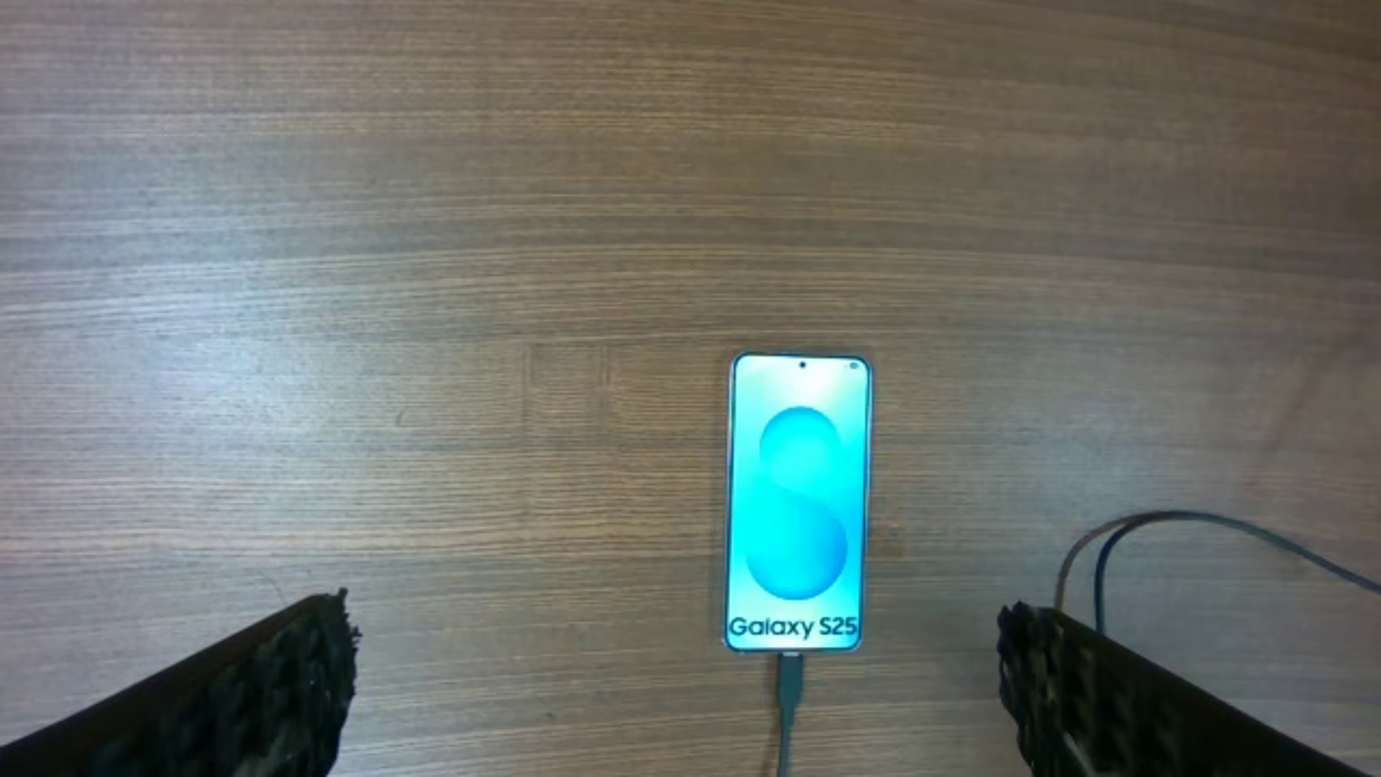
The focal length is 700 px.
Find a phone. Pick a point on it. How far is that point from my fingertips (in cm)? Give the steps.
Where the fingertips would meet: at (684, 638), depth ≈ 9.5 cm
Phone: at (799, 396), depth ≈ 34.6 cm
Forward = object depth - fingertip depth = 34.6 - 9.5 = 25.1 cm
Right of the fingertips ≈ 5.4 cm
Down from the fingertips ≈ -3.1 cm
Straight-line distance = sqrt(forward^2 + right^2 + down^2) = sqrt(25.1^2 + 5.4^2 + (-3.1)^2) = 25.9 cm
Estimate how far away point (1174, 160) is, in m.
0.384
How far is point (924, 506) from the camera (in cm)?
36.2
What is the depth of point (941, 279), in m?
0.365
